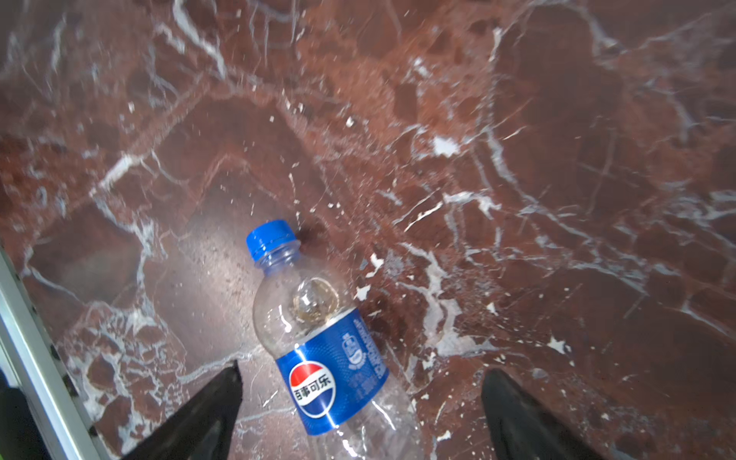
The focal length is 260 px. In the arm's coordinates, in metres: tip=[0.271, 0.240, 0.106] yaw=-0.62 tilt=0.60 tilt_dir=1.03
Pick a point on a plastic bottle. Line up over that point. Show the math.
Plastic bottle: at (331, 358)
Going straight down, the gripper lands at: (361, 340)
Gap right in the picture ≈ -0.015 m
Gap up in the picture ≈ -0.006 m
Picture right, in the arm's axes = (cos(yaw), sin(yaw)) = (cos(-0.62), sin(-0.62)) = (0.814, -0.581)
Picture up, in the arm's axes = (-sin(yaw), cos(yaw)) = (0.581, 0.814)
Move = gap right × picture right + gap up × picture up = -0.015 × (0.814, -0.581) + (-0.006) × (0.581, 0.814) = (-0.016, 0.004) m
Target = tip + move = (0.271, 0.240) + (-0.016, 0.004) = (0.255, 0.244) m
Distance to move = √((-0.016)² + 0.004²) = 0.016 m
Lined up before the move (within 0.02 m)? 0.016 < 0.02, so yes
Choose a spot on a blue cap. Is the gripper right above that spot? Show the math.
Blue cap: at (270, 239)
Going straight down, the gripper lands at: (361, 340)
Gap right in the picture ≈ -0.056 m
Gap up in the picture ≈ 0.056 m
Picture right, in the arm's axes = (cos(yaw), sin(yaw)) = (cos(-0.62), sin(-0.62)) = (0.814, -0.581)
Picture up, in the arm's axes = (-sin(yaw), cos(yaw)) = (0.581, 0.814)
Move = gap right × picture right + gap up × picture up = -0.056 × (0.814, -0.581) + 0.056 × (0.581, 0.814) = (-0.013, 0.078) m
Target = tip + move = (0.271, 0.240) + (-0.013, 0.078) = (0.258, 0.318) m
Distance to move = √((-0.013)² + 0.078²) = 0.079 m
Lined up (within 0.02 m)? 0.079 ≥ 0.02, so no
